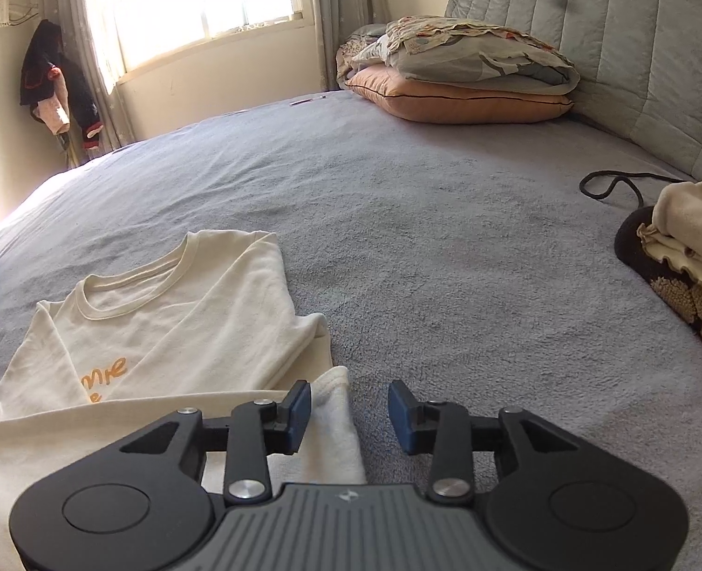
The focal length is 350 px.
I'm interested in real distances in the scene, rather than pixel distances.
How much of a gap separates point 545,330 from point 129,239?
473 millimetres

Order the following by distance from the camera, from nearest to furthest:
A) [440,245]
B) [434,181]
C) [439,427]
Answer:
[439,427]
[440,245]
[434,181]

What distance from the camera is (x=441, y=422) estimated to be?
0.268 ft

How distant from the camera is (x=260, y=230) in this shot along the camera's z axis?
34.4 centimetres

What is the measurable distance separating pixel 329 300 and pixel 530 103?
0.597 meters

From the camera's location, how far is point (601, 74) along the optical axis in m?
0.452

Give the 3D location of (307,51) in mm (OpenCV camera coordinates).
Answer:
(-288, -1572, 1934)

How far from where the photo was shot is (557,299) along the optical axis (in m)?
0.204

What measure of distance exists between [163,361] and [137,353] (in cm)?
3.7

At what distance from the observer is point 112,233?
0.421m

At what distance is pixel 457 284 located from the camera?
0.763ft

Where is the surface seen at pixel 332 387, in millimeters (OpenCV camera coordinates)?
(-8, 46, 152)

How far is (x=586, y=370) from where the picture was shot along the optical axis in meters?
0.157

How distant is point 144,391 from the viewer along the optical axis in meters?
0.184

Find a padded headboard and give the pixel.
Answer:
[633, 57]

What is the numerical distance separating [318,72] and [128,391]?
7.779 ft

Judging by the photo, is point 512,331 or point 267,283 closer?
point 512,331
